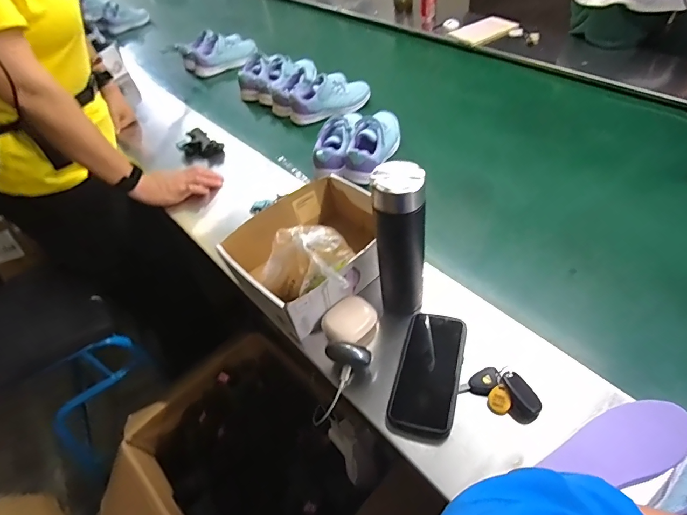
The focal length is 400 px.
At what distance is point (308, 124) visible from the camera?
1.036 metres

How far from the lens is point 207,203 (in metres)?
0.848

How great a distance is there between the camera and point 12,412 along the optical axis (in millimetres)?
1237

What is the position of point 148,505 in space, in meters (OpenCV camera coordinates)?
(-0.318, 0.412, 0.699)

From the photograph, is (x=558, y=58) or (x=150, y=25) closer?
(x=558, y=58)

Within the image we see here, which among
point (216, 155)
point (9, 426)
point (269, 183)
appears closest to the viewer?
point (269, 183)

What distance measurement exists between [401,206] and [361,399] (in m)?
0.251

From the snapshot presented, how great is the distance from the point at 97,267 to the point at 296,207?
0.582 m

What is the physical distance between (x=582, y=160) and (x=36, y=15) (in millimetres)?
1000

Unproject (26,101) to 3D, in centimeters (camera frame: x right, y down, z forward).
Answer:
(-46.8, -23.4, 64.8)

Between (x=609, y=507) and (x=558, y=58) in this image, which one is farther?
(x=558, y=58)

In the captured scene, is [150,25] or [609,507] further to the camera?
[150,25]

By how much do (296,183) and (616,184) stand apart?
62.4 cm

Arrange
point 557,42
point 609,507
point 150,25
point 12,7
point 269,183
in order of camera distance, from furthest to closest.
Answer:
point 150,25 > point 557,42 > point 269,183 > point 12,7 > point 609,507

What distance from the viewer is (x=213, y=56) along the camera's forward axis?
4.270ft

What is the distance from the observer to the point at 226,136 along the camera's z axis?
104.3 cm

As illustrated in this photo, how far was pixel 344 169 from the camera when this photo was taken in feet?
2.727

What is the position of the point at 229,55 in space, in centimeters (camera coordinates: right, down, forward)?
(-35.6, -64.5, 131.6)

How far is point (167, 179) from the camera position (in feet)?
2.693

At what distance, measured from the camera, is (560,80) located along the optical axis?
1.004 meters

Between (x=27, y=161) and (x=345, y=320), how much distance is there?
0.662 metres

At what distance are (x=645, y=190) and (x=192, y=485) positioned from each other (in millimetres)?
984

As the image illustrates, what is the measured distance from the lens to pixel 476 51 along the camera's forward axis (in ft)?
3.929
